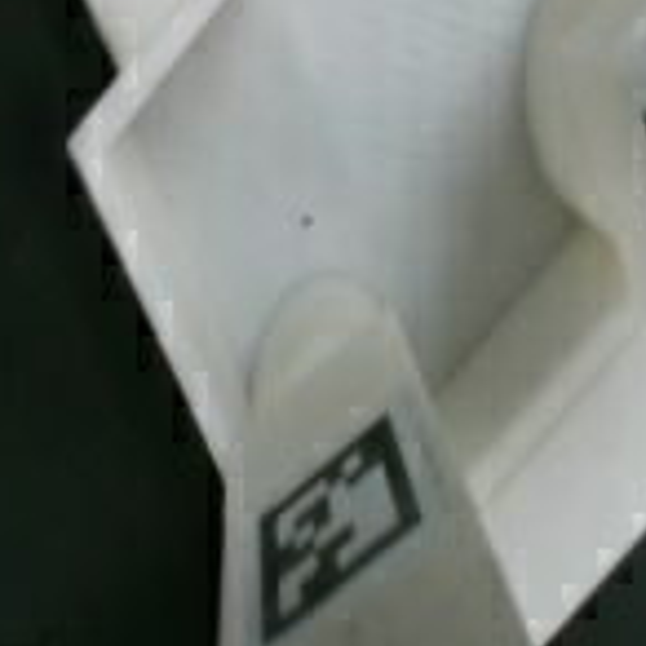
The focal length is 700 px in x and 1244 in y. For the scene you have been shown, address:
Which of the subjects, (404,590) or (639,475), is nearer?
(404,590)

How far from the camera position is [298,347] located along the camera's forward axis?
0.426 feet

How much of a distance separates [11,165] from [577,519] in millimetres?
115

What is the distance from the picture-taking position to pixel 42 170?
0.451ft

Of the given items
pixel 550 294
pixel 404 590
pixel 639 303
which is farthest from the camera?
pixel 550 294

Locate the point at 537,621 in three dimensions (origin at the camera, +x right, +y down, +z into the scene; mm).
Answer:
(40, 32, 132)

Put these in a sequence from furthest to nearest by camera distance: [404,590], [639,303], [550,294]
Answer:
[550,294], [639,303], [404,590]

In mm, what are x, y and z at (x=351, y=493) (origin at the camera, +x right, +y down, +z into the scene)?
(4, 12, 90)

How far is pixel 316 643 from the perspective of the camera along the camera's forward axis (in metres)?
0.075

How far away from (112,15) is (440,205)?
68 mm

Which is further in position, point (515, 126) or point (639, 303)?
point (515, 126)

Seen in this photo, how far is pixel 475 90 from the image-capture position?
5.62 inches

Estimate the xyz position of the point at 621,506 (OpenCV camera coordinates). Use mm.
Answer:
(55, 19, 130)

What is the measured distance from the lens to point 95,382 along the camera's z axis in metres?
0.145

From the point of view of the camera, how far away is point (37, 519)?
148mm

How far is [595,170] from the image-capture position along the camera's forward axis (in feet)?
0.396

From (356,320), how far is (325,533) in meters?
0.046

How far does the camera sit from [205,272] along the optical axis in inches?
5.63

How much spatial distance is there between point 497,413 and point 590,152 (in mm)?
31

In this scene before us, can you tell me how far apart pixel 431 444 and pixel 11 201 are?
0.304 feet

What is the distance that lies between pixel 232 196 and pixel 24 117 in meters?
0.041

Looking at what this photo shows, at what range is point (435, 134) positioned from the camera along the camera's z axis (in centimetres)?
14.3

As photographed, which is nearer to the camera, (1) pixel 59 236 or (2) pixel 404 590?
(2) pixel 404 590
